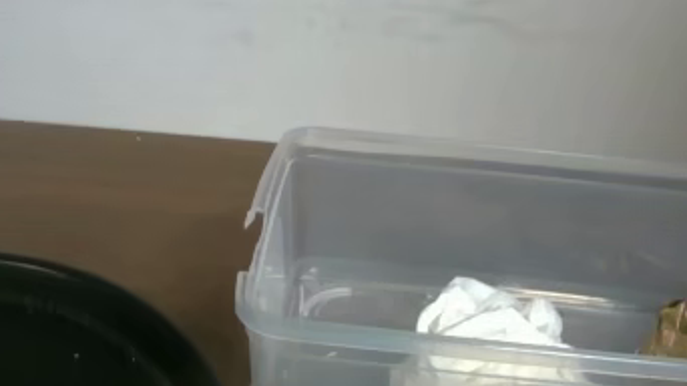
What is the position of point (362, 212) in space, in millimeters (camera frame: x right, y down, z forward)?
(12, 12, 395)

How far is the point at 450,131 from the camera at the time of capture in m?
0.624

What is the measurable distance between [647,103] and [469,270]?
0.315 m

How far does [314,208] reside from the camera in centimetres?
39.1

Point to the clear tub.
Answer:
(308, 268)

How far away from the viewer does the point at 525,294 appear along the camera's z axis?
41.7cm

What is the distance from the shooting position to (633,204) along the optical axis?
1.283 feet

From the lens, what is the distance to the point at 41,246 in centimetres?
43.9

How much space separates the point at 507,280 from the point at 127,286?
0.788 ft

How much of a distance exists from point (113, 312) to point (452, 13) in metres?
0.382

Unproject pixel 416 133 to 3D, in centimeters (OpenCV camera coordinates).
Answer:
(7.0, -5.6, 62.6)

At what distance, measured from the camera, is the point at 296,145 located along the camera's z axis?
1.200 feet

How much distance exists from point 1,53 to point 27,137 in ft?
0.263

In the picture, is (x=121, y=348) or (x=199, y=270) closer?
(x=121, y=348)

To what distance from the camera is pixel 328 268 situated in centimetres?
41.6

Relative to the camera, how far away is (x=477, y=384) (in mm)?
228

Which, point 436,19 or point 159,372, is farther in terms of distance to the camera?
point 436,19

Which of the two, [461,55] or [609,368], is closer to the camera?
[609,368]
